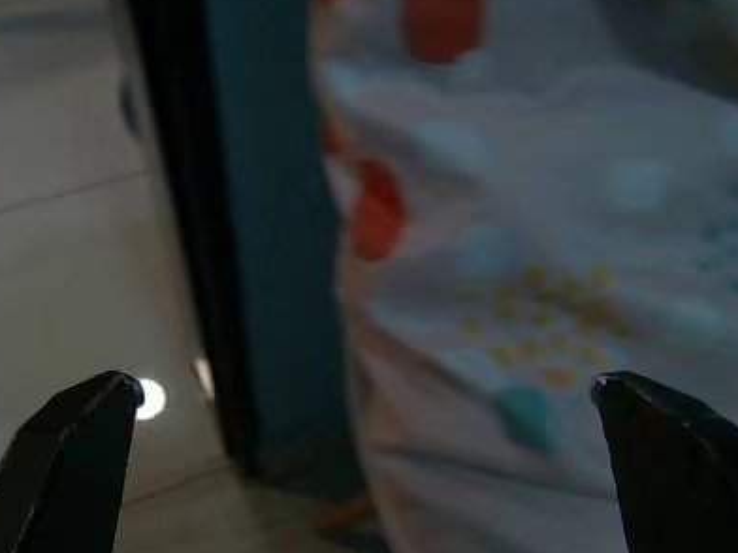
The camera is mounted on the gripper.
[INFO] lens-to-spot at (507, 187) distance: 24 centimeters
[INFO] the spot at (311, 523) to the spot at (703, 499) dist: 77 centimeters
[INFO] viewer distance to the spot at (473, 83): 24 centimeters
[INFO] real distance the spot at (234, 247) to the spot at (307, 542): 38 centimeters
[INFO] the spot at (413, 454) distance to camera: 29 centimeters
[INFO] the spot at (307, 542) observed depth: 80 centimeters
